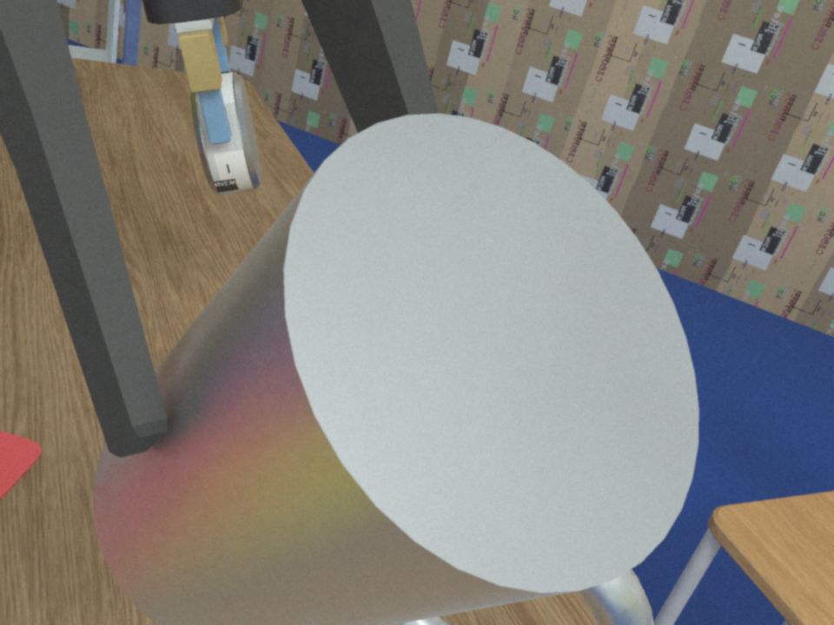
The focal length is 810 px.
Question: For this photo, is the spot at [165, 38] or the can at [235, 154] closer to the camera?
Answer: The can at [235, 154]

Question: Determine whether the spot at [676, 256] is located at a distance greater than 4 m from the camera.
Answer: No

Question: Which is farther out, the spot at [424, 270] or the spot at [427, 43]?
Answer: The spot at [427, 43]

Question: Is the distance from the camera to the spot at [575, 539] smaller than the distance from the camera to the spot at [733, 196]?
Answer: Yes

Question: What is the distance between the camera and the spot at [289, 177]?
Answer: About 1.15 m

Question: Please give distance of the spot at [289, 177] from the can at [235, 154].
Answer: About 0.60 m

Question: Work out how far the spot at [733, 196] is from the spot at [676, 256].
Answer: About 0.32 m

